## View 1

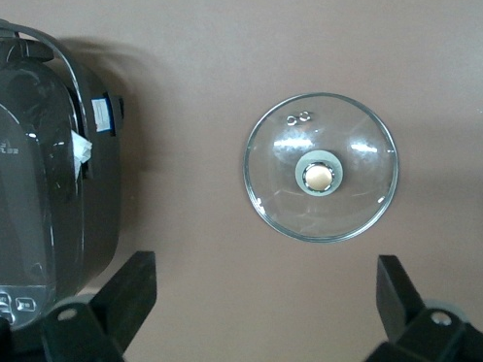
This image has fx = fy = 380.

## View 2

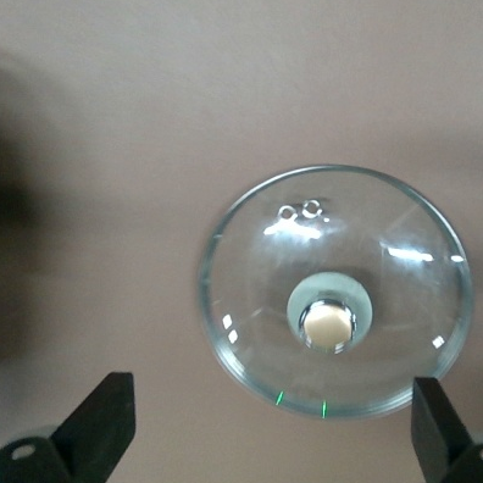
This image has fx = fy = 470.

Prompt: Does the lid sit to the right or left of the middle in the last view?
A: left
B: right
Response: B: right

